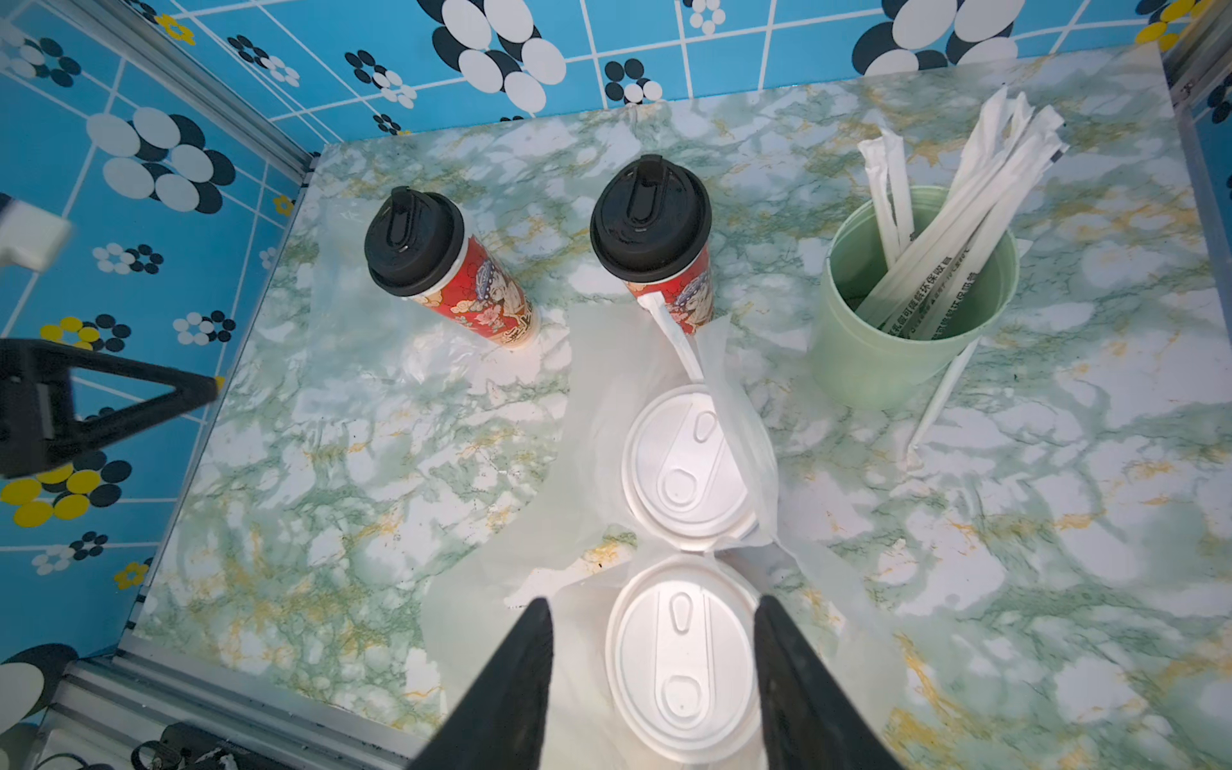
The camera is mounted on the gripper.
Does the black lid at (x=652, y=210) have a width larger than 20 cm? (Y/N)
N

